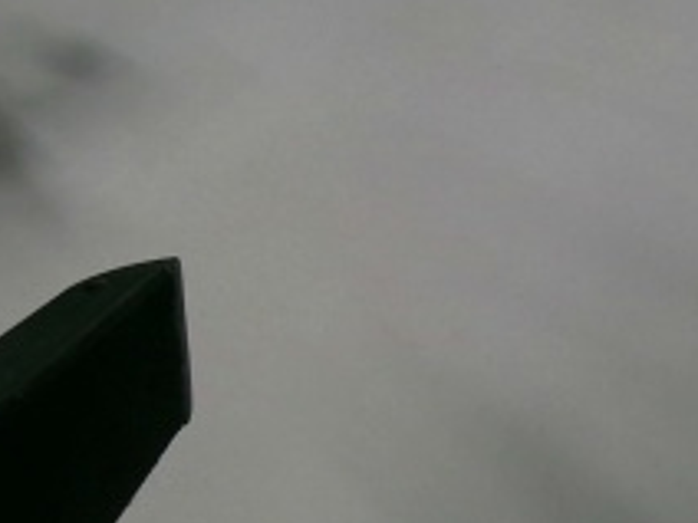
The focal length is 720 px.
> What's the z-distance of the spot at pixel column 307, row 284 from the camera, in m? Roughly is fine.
0.24 metres
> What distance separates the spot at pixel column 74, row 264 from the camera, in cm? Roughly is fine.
30 centimetres
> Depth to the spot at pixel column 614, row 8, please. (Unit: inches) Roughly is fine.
10 inches
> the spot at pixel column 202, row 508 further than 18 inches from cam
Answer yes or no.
No
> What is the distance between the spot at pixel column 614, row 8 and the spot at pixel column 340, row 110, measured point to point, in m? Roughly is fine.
0.11 metres
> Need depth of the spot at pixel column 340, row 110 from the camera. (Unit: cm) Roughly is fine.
29 centimetres
